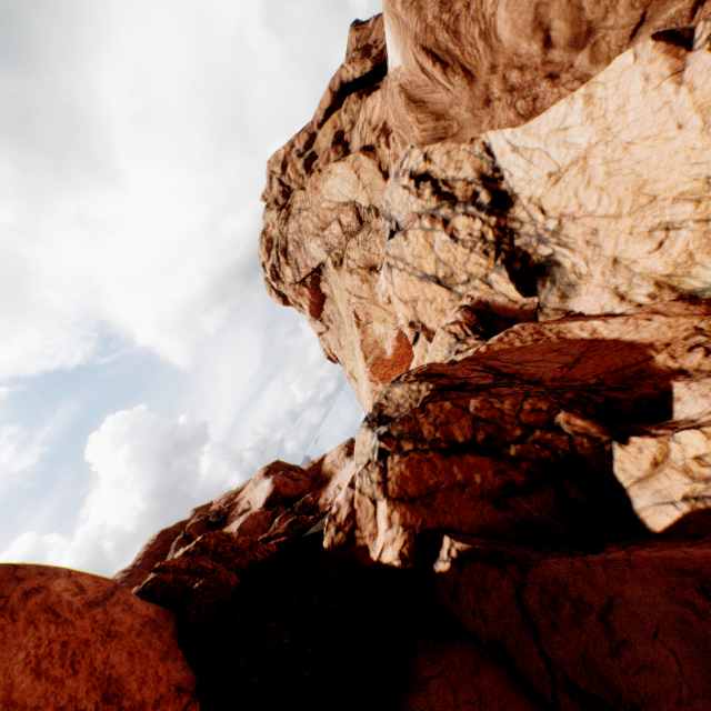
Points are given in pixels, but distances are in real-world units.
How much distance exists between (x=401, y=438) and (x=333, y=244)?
2456 cm

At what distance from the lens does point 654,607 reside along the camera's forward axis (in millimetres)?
3865

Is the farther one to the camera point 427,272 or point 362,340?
point 362,340

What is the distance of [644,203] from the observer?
9.61 meters

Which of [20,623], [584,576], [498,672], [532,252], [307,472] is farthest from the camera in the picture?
[307,472]

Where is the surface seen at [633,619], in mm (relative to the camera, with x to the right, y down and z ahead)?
(3121, 2959, 3986)

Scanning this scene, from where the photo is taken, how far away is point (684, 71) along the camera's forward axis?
875 cm

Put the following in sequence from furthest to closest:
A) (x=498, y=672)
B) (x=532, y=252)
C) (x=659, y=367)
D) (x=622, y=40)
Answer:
(x=532, y=252) → (x=622, y=40) → (x=659, y=367) → (x=498, y=672)

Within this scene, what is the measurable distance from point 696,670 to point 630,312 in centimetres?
849

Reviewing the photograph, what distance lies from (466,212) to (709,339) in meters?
9.31

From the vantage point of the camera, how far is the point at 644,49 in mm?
9430

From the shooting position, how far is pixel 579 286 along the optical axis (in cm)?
1202

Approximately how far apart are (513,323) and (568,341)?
3.29 meters

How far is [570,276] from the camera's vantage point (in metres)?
12.4

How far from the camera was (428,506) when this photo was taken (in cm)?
746

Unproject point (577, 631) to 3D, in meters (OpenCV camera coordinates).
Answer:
(2.79, 3.47, 4.47)

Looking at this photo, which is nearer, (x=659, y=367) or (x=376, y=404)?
(x=659, y=367)

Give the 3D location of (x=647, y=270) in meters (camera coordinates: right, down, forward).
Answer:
(7.93, -2.31, 9.67)

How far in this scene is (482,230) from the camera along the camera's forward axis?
45.5 feet

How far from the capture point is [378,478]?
8312mm

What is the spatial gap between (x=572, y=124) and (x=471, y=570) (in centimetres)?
1327

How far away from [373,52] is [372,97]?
556 centimetres

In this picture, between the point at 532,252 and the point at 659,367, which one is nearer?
the point at 659,367
